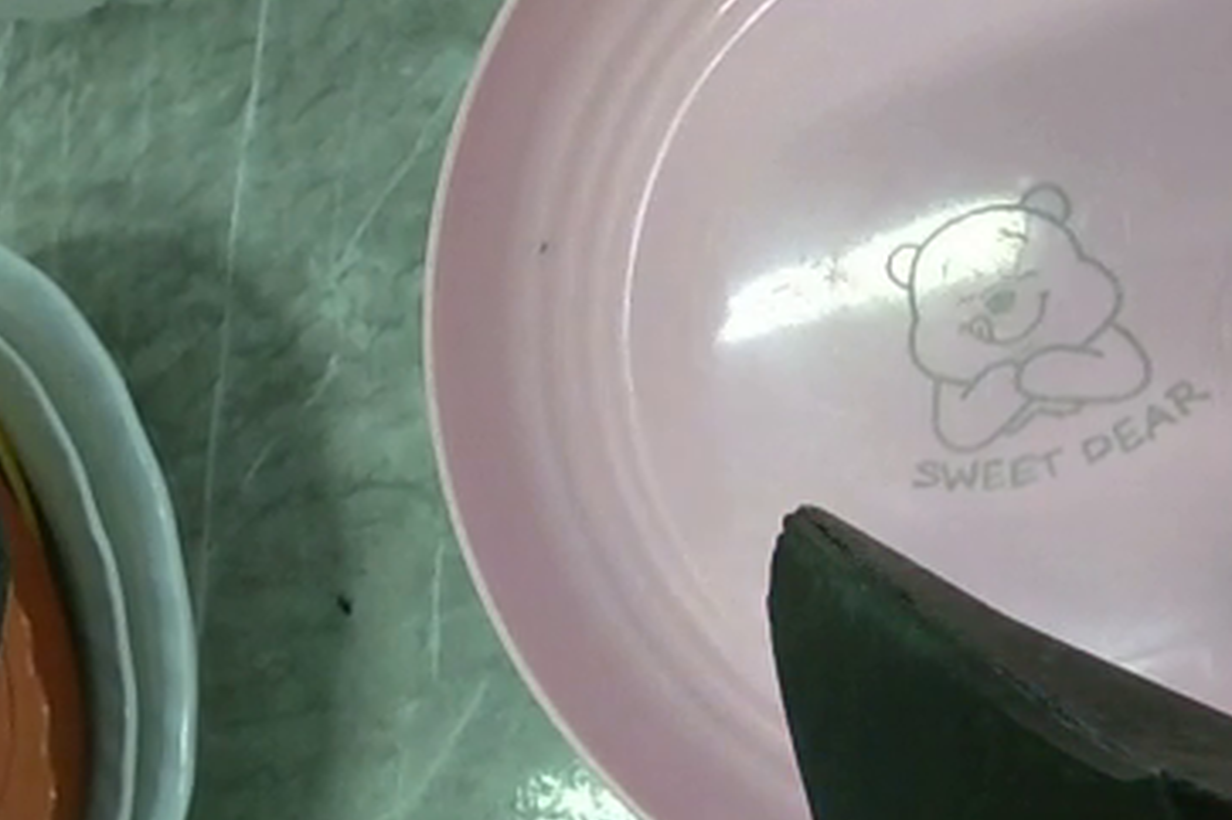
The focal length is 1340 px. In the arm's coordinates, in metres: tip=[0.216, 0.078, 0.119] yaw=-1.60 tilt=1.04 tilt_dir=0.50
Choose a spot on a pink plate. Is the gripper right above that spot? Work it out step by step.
Pink plate: pixel (968, 154)
Going straight down, the gripper lands at: (827, 457)
Error right in the image ≈ 0.024 m
Error up in the image ≈ 0.052 m
Image right, in the arm's axes = (cos(yaw), sin(yaw)) = (cos(-1.60), sin(-1.60)) = (-0.029, -1.000)
Image up, in the arm's axes = (-sin(yaw), cos(yaw)) = (1.000, -0.029)
Move = error right · image right + error up · image up = 0.024 · (-0.029, -1.000) + 0.052 · (1.000, -0.029) = (0.051, -0.026) m
New position = tip + move = (0.216, 0.078) + (0.051, -0.026) = (0.267, 0.052) m
Length of the move = √(0.051² + (-0.026)²) = 0.057 m
Lined up (within 0.02 m)? 0.057 ≥ 0.02, so no
